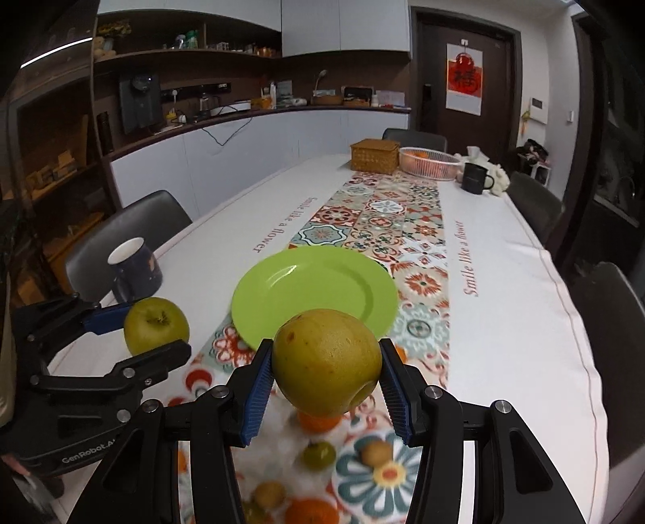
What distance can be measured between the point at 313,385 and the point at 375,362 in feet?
0.09

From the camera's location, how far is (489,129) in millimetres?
1575

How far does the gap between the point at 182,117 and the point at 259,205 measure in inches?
41.58

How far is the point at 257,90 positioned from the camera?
5.632 ft

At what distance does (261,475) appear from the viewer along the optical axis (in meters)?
0.17

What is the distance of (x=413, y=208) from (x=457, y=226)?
0.12 meters

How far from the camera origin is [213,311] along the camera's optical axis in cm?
32.7

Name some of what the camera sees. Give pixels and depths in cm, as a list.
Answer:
- green apple [156, 325]: 12.3 cm
- plate [314, 294]: 34.2 cm

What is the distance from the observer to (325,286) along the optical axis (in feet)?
1.16

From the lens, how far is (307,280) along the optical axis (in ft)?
1.20

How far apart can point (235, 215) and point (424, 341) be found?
19.99 inches

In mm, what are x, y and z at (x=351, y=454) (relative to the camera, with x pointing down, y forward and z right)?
(160, 183, 23)

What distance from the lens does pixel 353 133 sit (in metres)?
1.70

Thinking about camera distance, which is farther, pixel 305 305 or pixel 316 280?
pixel 316 280

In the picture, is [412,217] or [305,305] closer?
[305,305]

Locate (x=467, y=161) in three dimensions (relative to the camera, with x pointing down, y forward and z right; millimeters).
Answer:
(-446, 770, 543)

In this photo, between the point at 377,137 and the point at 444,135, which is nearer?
the point at 377,137

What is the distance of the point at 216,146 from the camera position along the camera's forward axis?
108.8 cm
